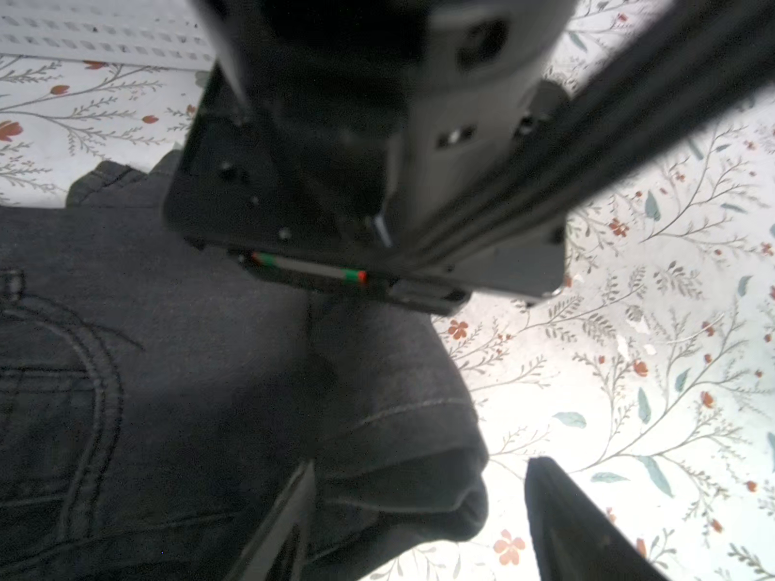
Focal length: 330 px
### Lateral offset direction of the white perforated plastic basket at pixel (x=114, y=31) relative to the TCP: left or right? Tell me briefly.
Left, as far as I can tell.

### Along the line the hand is pointing, how far ahead of the fingertips does the white perforated plastic basket lie? Tell me briefly.
0.211 meters in the pointing direction.

### Please report the up or down distance, in the wrist camera image, between the gripper's pointing line and the white perforated plastic basket. Tell me briefly.
The white perforated plastic basket is 0.136 meters up.

